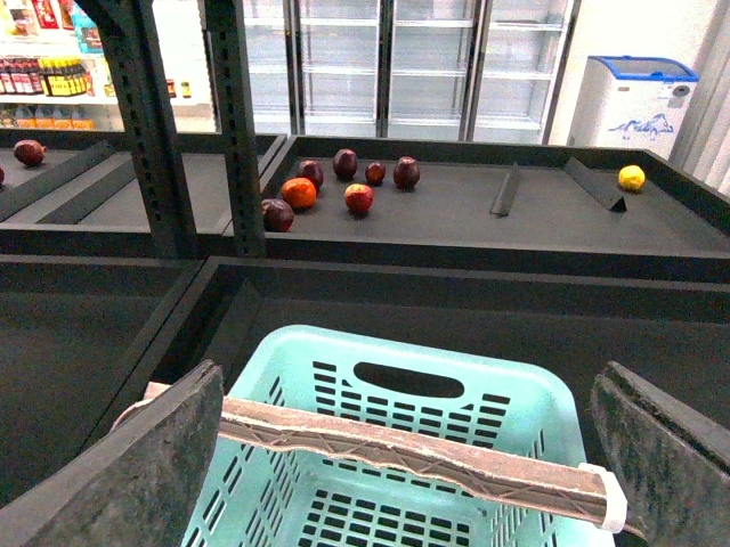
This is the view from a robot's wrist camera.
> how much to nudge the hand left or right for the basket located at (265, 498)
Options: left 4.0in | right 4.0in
left 4.0in
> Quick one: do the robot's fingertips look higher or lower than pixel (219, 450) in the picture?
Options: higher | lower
higher
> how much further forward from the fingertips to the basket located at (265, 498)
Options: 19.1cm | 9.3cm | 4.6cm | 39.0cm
19.1cm
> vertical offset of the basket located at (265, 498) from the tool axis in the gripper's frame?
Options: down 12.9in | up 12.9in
down 12.9in
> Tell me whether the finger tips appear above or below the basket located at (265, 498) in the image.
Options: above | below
above
